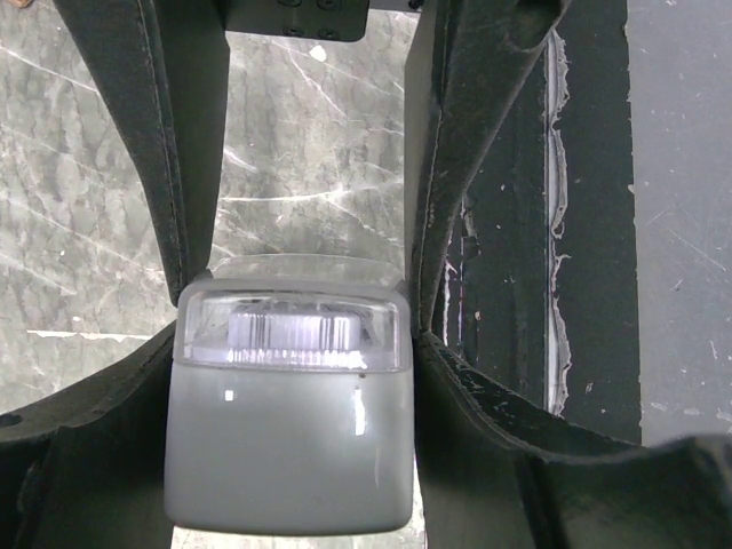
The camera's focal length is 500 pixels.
Input: What's the depth of the spot at 34,502 in this frame?
Output: Roughly 5.7 centimetres
Input: What's the depth of the spot at 148,92 in this frame?
Output: Roughly 8.9 centimetres
Input: What's the depth of the spot at 546,109 in this frame?
Output: Roughly 30.9 centimetres
Input: What's the depth of the spot at 516,485 in this frame?
Output: Roughly 6.5 centimetres
Input: What's the depth of the spot at 650,73 in this frame?
Output: Roughly 32.3 centimetres
Input: What's the depth of the spot at 239,421 in this frame?
Output: Roughly 7.9 centimetres
Input: What's the z-distance of the spot at 191,468 from the camera?
Output: Roughly 7.8 centimetres
